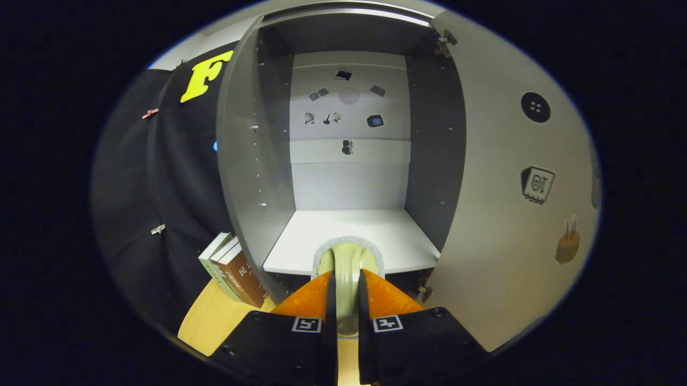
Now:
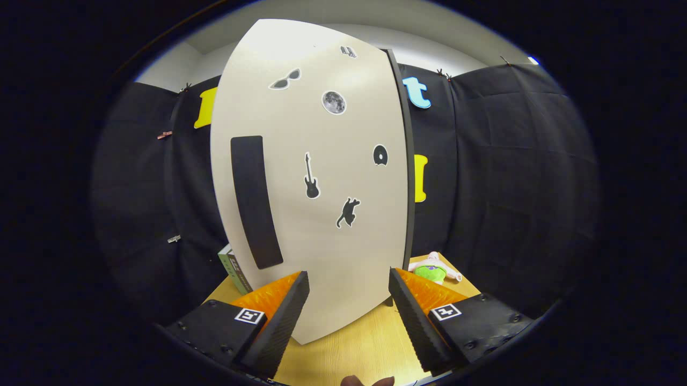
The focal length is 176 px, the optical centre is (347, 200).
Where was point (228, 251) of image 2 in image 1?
[210, 255]
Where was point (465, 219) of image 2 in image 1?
hidden
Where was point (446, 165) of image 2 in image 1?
hidden
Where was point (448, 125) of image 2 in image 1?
hidden
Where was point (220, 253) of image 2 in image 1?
[201, 257]
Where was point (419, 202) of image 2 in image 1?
hidden
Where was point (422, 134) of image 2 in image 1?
hidden
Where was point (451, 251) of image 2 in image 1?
hidden
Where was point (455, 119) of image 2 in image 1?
hidden
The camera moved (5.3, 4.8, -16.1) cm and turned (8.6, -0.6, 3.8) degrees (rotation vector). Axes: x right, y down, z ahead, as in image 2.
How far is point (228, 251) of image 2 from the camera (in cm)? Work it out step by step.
In image 1: (210, 255)
Lens distortion: too large to triangulate
Estimated depth ~ 49.1 cm
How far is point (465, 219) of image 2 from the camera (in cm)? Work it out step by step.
In image 1: hidden, so can't triangulate
Estimated depth ~ 112.5 cm
